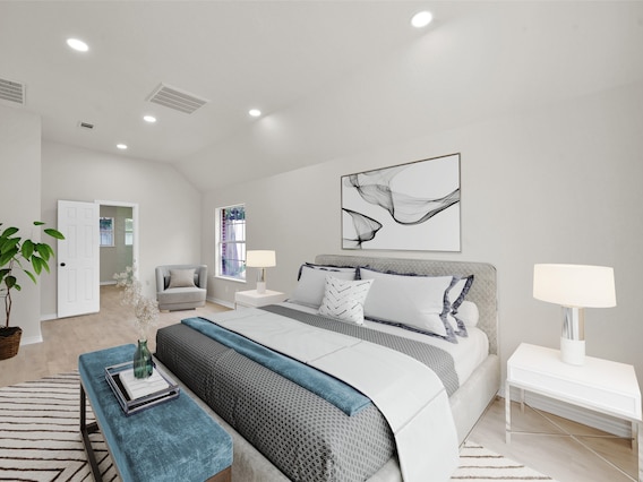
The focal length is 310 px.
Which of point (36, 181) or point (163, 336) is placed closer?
point (163, 336)

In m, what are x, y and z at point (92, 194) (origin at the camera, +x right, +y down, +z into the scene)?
(-3.94, -0.80, 5.12)

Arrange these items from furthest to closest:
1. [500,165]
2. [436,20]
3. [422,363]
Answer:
1. [500,165]
2. [436,20]
3. [422,363]

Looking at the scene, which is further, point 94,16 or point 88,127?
point 88,127

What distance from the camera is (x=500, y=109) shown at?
8.45ft

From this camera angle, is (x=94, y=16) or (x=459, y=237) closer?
(x=94, y=16)

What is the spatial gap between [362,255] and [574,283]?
198 centimetres

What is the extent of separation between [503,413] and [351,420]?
174 centimetres

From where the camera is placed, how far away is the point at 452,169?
2.88m

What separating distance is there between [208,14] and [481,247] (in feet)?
9.03

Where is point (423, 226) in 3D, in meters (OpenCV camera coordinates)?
(0.99, -0.14, 3.07)

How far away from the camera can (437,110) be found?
2.78 m

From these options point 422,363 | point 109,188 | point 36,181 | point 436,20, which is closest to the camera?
point 422,363

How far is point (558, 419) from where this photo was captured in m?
2.34

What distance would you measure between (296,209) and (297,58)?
2.10m

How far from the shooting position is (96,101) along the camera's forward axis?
334 cm

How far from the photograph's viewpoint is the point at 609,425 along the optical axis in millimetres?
2162

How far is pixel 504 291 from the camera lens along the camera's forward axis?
8.62 ft

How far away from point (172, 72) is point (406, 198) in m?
2.52

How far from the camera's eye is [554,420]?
233 centimetres

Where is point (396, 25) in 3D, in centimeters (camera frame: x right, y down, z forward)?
(51, -149, 217)

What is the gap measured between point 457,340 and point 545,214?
117 cm

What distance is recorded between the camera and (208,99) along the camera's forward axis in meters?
3.30
